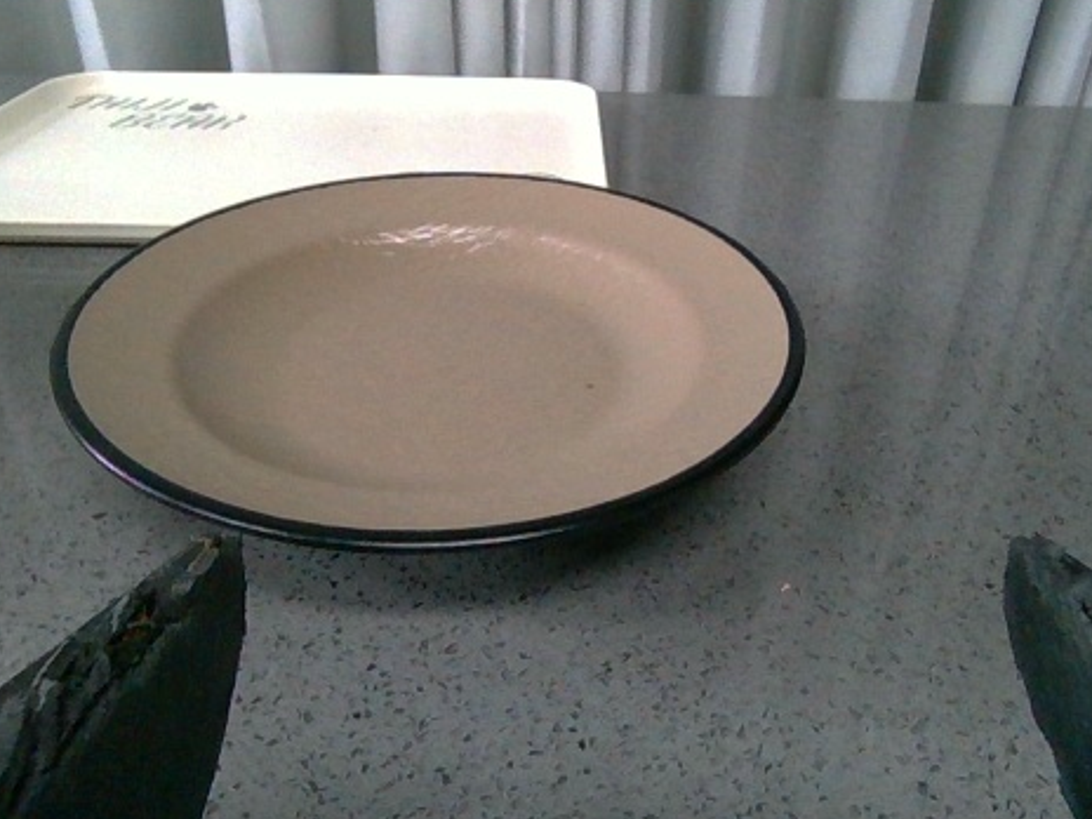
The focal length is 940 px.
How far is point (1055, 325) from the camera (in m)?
0.389
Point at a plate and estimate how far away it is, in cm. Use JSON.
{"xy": [422, 356], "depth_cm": 32.6}
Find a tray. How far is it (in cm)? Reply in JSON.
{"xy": [269, 154], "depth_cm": 56.3}
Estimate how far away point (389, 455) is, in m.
0.280
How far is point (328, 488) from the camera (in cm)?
23.6
